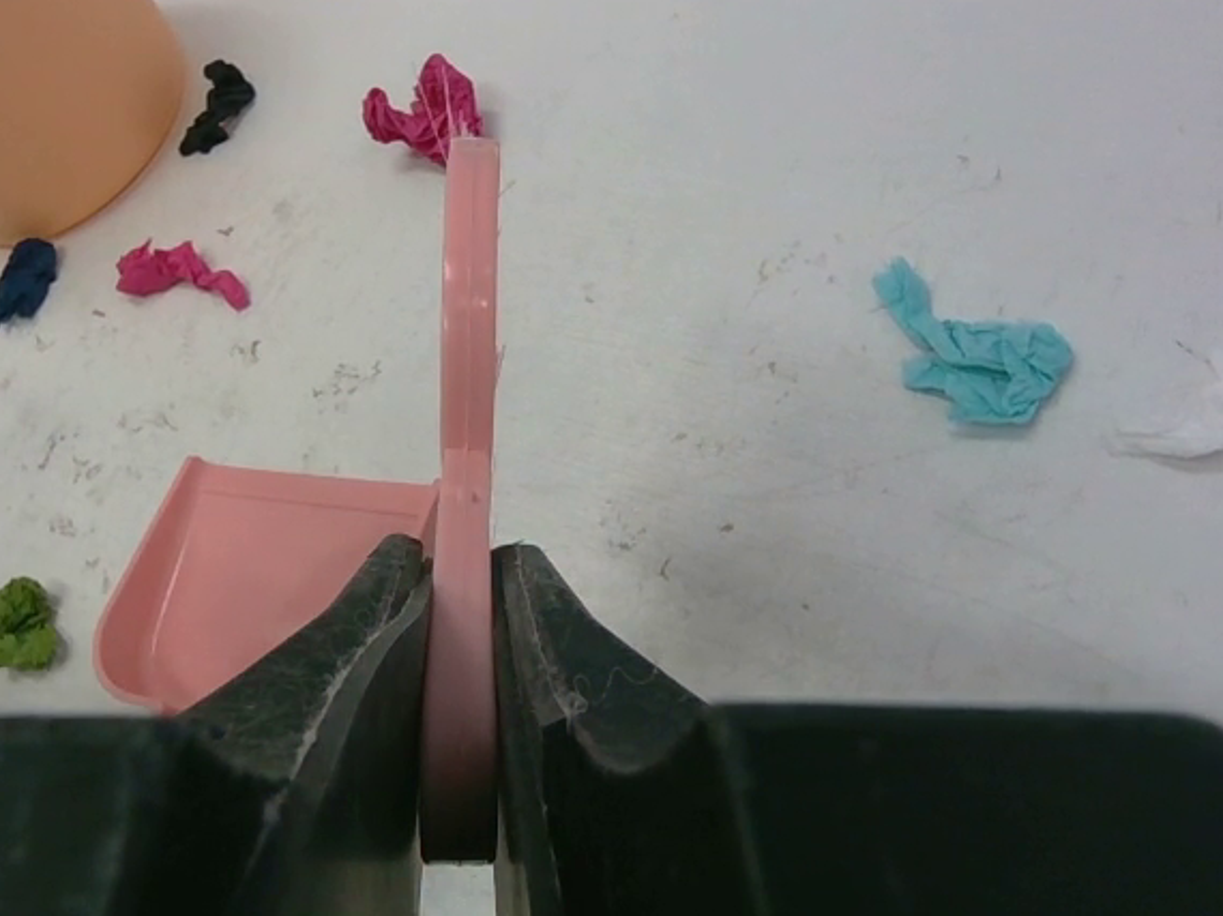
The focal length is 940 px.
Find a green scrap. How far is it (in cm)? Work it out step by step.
Pixel: (20, 608)
Edges: (21, 578), (21, 670)
Size in pixels = 670 - 578 = 92 px
Real size ≈ 4.5 cm
Depth = focal length × real size / size in pixels = 940 × 4.5 / 92 = 46.0 cm
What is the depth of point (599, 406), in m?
0.413
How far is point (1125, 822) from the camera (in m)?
0.030
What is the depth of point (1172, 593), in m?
0.305
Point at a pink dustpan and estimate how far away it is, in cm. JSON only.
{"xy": [260, 539], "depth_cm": 44.1}
